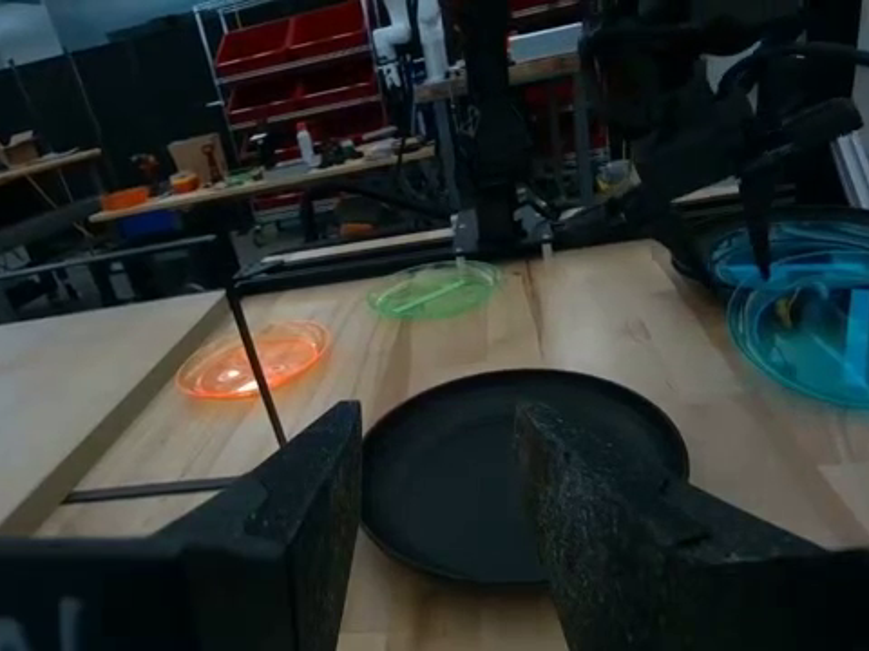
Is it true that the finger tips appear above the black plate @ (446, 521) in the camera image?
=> yes
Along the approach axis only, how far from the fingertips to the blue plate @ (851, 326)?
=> 29.9 centimeters
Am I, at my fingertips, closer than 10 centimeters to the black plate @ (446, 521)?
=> no
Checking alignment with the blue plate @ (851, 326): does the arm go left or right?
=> right
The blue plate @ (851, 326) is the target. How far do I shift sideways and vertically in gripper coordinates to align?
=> 31.8 centimeters right and 8.4 centimeters down
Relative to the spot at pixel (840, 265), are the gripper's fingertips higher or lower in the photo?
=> lower
